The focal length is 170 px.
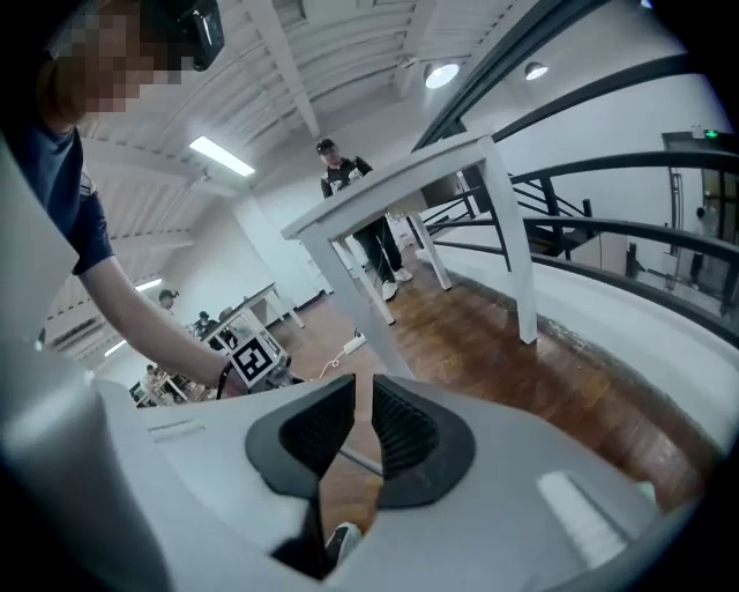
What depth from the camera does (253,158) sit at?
93.86 inches

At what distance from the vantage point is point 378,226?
1.603 meters

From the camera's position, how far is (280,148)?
2395 millimetres

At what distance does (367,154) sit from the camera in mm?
2515

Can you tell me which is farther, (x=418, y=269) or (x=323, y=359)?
(x=418, y=269)

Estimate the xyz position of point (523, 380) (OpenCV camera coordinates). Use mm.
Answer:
(537, 306, 457)

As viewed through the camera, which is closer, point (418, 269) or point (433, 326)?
point (433, 326)

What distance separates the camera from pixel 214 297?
10.403 feet

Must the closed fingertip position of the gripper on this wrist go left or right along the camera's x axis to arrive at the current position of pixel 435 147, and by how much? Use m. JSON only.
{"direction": "right", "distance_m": 0.149}

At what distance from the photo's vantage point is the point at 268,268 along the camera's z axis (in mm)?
3083

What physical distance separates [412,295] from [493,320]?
0.712 metres

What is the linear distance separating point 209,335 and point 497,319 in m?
2.356

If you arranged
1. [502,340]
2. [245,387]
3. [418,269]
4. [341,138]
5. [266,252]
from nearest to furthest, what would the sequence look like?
[245,387] → [502,340] → [418,269] → [341,138] → [266,252]

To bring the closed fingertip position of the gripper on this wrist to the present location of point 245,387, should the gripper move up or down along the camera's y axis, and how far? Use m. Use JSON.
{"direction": "down", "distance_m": 0.097}

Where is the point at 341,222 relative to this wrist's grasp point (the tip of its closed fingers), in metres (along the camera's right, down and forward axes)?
(-0.053, -0.199, 0.234)

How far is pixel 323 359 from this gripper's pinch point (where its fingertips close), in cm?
132.8

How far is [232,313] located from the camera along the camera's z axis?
138.4 centimetres

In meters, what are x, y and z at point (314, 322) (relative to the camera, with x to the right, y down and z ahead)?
(-0.716, 0.364, 2.175)

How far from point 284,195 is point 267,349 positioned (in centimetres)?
338.4

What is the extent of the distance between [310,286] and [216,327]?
1.979m

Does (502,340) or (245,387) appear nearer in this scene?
(245,387)

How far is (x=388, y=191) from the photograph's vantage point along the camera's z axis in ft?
1.080

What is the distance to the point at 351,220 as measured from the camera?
13.44 inches

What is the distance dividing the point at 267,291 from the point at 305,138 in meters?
2.753

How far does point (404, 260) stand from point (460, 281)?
3.791 feet

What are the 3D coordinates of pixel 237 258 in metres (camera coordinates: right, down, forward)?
(-2.679, -0.711, 2.992)

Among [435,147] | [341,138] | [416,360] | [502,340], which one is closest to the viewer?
[435,147]
